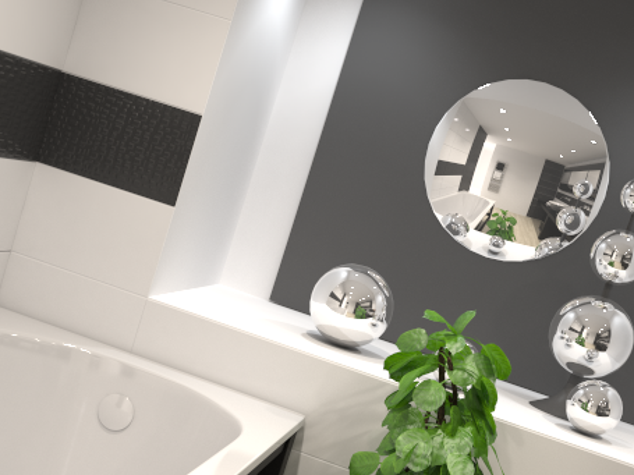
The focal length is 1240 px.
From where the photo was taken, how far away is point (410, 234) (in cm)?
432

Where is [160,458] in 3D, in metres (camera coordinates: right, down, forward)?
(-0.44, 0.62, 3.41)

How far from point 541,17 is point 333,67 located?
73 cm

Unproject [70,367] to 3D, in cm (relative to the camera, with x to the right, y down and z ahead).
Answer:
(-70, 37, 348)

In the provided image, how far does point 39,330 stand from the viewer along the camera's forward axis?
3.53m

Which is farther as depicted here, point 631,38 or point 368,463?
point 631,38

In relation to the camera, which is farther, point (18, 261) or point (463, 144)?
point (463, 144)

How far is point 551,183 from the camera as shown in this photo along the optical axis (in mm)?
4186

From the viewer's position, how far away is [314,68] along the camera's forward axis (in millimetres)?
4394

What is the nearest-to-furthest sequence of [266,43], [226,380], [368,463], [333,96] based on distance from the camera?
[368,463], [226,380], [266,43], [333,96]

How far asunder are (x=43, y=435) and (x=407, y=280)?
1.45 metres

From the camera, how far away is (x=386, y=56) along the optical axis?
4.32 m

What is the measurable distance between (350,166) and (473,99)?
48 centimetres

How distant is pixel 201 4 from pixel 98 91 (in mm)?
396

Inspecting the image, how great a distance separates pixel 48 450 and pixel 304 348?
0.79 metres

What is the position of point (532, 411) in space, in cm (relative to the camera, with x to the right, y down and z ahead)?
(66, 53, 378)

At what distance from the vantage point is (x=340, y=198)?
172 inches

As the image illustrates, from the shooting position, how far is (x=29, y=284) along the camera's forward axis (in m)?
3.69

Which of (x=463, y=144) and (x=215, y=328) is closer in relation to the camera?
(x=215, y=328)

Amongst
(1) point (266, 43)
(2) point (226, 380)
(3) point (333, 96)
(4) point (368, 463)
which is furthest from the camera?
(3) point (333, 96)

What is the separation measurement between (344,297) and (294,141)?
0.86 metres

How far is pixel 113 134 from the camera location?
11.9 feet

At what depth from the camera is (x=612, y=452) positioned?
3497mm
